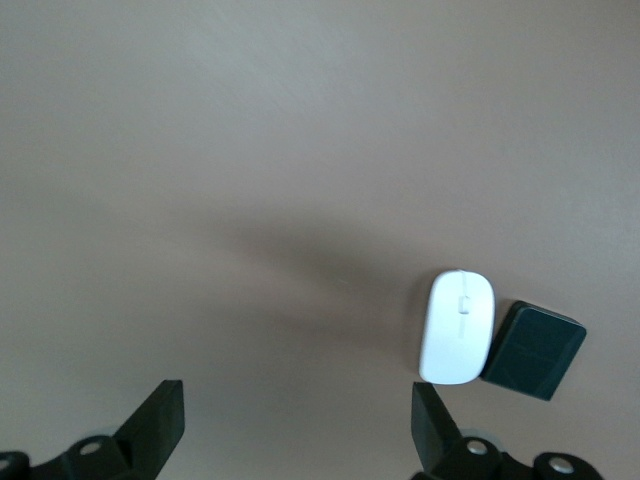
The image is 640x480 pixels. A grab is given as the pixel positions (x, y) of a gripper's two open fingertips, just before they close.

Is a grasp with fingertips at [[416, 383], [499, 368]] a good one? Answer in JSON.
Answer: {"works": false, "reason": "slips"}

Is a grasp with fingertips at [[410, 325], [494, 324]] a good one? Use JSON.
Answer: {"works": true}

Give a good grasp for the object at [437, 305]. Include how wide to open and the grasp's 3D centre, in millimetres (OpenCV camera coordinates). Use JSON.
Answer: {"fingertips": [[410, 323], [495, 318]], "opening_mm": 81, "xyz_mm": [122, 72, 363]}

